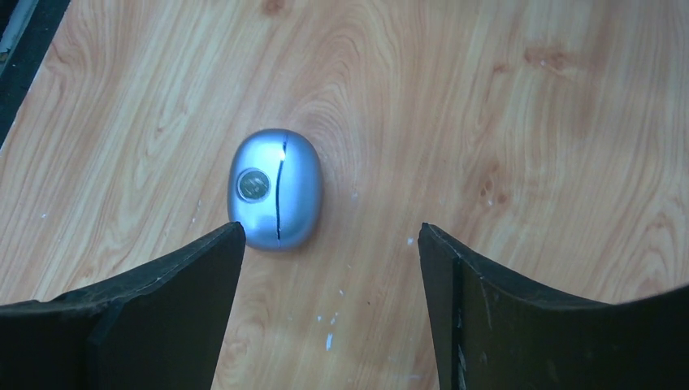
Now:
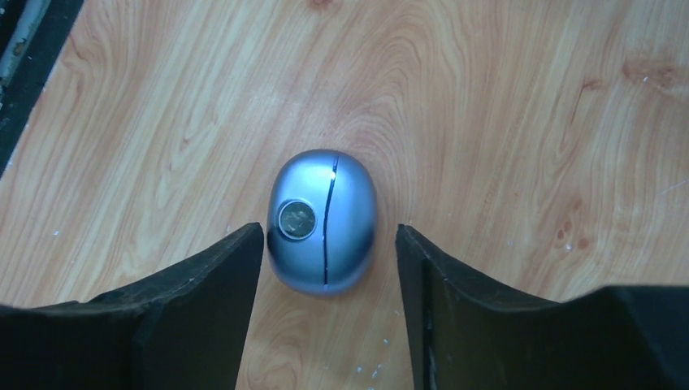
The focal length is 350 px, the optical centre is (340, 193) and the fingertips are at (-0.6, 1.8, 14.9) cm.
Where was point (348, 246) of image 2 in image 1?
[298, 206]
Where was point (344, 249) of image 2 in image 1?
[294, 208]
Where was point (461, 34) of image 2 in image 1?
[392, 31]
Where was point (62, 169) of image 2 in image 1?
[48, 159]
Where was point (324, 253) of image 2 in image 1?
[277, 212]
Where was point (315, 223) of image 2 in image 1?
[269, 187]
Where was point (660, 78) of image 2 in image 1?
[554, 62]
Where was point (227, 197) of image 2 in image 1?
[197, 176]
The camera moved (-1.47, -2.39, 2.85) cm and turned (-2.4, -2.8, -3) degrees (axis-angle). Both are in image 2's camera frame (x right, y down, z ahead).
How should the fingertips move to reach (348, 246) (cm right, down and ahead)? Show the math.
In image 1: (298, 206)
Lens distortion: small
With the camera's turn undone = (298, 206) rotated by (2.4, 2.8, 3) degrees = (315, 190)
Parallax in y = 190 - 246 = -56 px
Pixels from centre = 190 - 193 = -3 px
Depth = (focal length * move down - pixels from centre * move ahead) / parallax = (350 * (-2.39) - (-3) * 2.85) / (-56) = (-836.5 - (-8.55)) / (-56) = -827.95 / (-56) = 14.8 cm
Right of the camera = (x - centre x) * depth / focal length = (348 - 340) * 14.8 / 350 = 0.3 cm
Down from the camera = (y - centre y) * depth / focal length = (246 - 193) * 14.8 / 350 = 2.2 cm
From the fingertips = (right, down, depth) - fingertips = (0.3, 2.2, 14.8) - (-0.6, 1.8, 14.9) = (0.9, 0.4, -0.1) cm
Is that point where the fingertips would close? yes
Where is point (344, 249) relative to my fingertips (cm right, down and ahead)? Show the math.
In image 1: (294, 208)
Lens distortion: small
With the camera's turn undone = (294, 208) rotated by (2.4, 2.8, 3) degrees = (311, 191)
Parallax in y = 191 - 249 = -58 px
Pixels from centre = 191 - 193 = -2 px
Depth = (focal length * move down - pixels from centre * move ahead) / parallax = (350 * (-2.39) - (-2) * 2.85) / (-58) = (-836.5 - (-5.7)) / (-58) = -830.8 / (-58) = 14.3 cm
Right of the camera = (x - centre x) * depth / focal length = (344 - 340) * 14.3 / 350 = 0.2 cm
Down from the camera = (y - centre y) * depth / focal length = (249 - 193) * 14.3 / 350 = 2.3 cm
From the fingertips = (right, down, depth) - fingertips = (0.2, 2.3, 14.3) - (-0.6, 1.8, 14.9) = (0.8, 0.5, -0.6) cm
Is that point where the fingertips would close? yes
